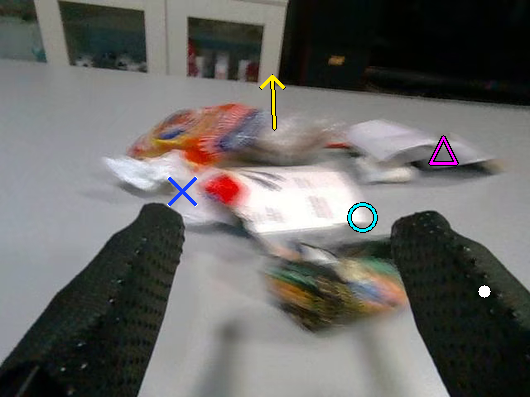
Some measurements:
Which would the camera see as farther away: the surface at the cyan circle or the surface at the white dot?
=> That's the surface at the cyan circle.
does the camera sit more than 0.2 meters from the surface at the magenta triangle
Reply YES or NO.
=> YES.
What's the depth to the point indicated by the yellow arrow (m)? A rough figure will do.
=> The point indicated by the yellow arrow sits about 1.09 meters away.
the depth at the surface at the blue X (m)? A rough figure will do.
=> 0.25 meters.
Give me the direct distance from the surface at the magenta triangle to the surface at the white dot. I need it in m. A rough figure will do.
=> 0.36 meters or so.
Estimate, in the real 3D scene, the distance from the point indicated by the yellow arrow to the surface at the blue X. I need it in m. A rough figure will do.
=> Just about 0.93 meters.
